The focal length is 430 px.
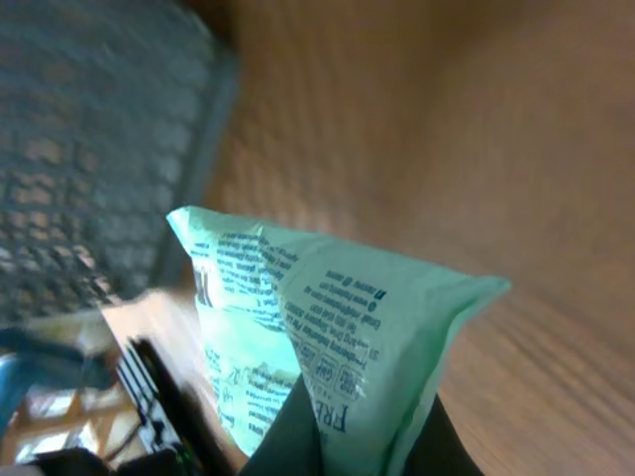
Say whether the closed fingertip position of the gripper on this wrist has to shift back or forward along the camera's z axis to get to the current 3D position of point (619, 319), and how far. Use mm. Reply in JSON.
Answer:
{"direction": "forward", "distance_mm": 136}

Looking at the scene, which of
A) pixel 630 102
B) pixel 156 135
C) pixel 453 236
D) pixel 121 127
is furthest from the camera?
pixel 156 135

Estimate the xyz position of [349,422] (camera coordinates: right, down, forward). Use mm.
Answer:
(6, 31, 72)

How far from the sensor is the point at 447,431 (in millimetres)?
65

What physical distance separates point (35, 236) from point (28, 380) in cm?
146.7

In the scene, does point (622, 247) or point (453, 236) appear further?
point (453, 236)

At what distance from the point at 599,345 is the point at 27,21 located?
451 millimetres

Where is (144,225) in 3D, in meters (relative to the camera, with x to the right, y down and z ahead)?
(-0.192, -0.014, 0.500)

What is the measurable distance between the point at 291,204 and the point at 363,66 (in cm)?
14.3

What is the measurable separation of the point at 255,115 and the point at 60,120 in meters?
0.178

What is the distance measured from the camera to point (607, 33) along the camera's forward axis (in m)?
0.240

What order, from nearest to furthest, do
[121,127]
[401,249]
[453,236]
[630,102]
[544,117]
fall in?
[630,102], [544,117], [453,236], [401,249], [121,127]

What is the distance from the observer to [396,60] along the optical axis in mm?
345

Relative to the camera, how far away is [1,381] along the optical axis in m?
1.541

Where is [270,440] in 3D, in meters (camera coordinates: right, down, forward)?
(-0.007, 0.030, 0.065)

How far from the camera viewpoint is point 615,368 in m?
0.231

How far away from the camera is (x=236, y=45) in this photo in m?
0.499

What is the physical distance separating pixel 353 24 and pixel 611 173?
25.1 centimetres

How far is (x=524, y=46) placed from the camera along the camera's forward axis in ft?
0.898

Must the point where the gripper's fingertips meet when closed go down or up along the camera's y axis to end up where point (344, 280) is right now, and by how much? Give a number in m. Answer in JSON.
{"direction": "up", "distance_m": 0.026}

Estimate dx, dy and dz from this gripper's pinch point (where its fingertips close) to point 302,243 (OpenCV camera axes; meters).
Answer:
(-0.012, -0.033, 0.005)

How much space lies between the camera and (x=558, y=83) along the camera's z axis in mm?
258

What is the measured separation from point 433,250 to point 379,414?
258 mm

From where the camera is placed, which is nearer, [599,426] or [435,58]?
[599,426]

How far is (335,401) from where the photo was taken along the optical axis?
0.074 meters

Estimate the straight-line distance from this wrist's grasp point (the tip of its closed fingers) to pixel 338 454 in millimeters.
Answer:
23

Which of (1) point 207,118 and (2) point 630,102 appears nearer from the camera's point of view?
(2) point 630,102
